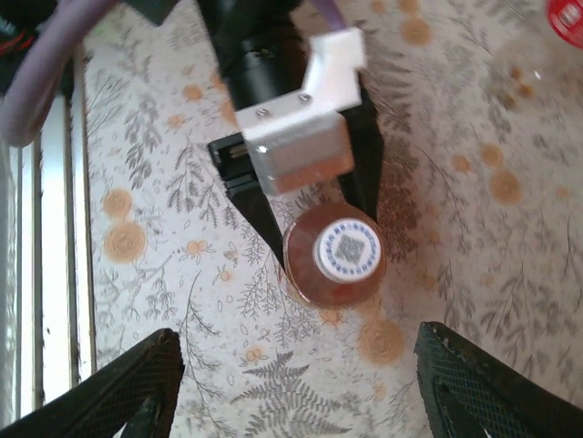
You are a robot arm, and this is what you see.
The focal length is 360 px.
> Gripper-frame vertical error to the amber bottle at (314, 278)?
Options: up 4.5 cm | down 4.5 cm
down 4.5 cm
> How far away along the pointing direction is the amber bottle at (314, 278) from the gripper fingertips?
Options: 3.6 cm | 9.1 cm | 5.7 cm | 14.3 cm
9.1 cm
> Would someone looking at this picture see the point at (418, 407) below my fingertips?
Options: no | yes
yes
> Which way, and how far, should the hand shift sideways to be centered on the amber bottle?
Right 1.0 cm
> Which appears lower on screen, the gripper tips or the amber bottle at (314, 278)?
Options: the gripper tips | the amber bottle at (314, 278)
the gripper tips
